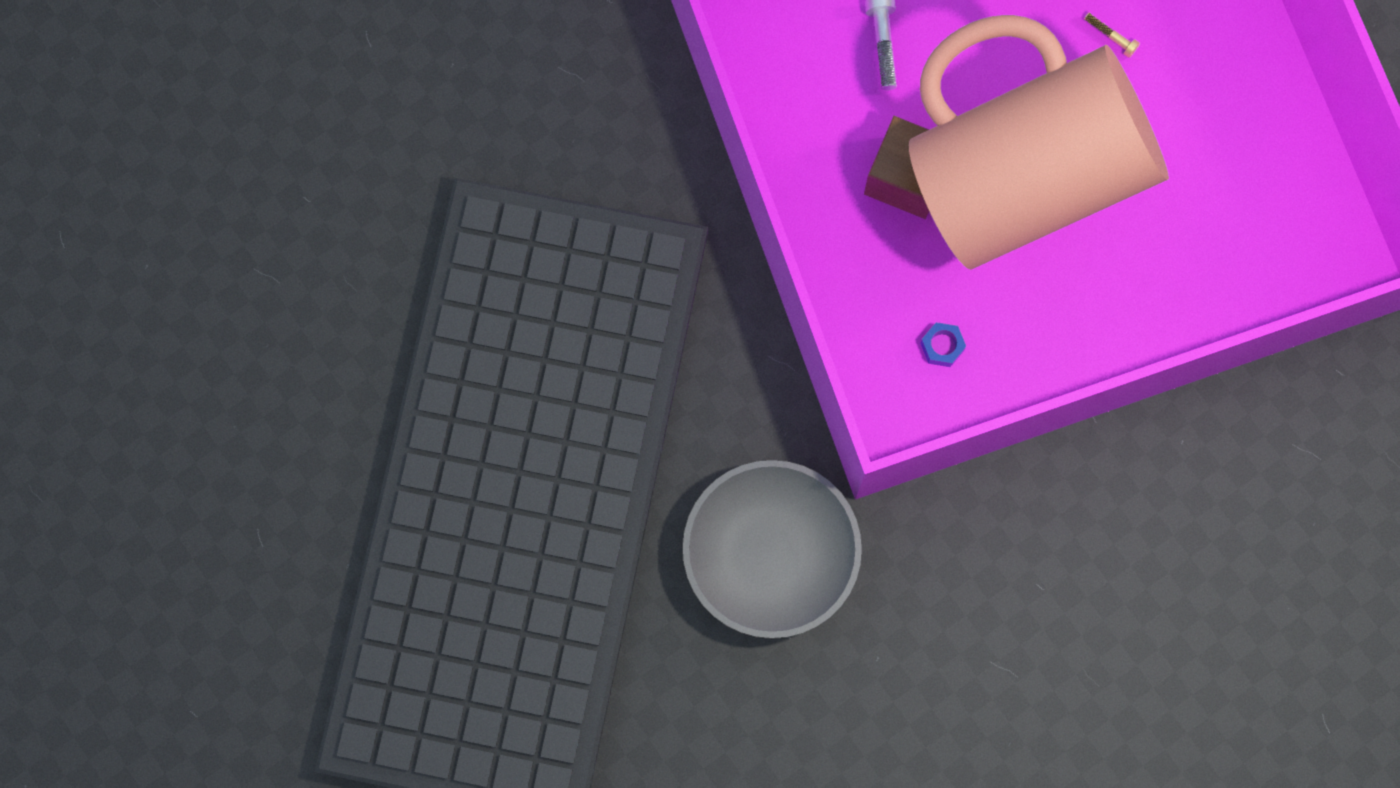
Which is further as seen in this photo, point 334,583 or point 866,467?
point 334,583

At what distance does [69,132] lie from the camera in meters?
1.13

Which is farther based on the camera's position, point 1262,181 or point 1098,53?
point 1262,181

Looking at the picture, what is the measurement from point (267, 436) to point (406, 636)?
126 millimetres

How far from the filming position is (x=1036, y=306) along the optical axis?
110.7 centimetres

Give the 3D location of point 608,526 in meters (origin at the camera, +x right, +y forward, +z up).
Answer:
(-0.044, 1.072, -0.064)

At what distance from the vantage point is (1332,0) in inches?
42.31

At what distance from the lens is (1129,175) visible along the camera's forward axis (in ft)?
3.30

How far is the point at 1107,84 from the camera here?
99.7cm

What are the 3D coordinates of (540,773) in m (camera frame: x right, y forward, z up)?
(-0.076, 1.048, -0.180)

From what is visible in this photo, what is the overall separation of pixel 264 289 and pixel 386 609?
0.18 m

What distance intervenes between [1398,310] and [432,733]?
20.51 inches

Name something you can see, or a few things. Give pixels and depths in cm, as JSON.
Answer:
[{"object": "nut", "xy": [949, 332], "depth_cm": 109.6}]

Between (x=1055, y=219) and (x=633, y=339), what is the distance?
0.22 metres

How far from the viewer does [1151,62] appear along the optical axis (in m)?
1.13

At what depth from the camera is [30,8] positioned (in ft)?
3.76

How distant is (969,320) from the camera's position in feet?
3.63
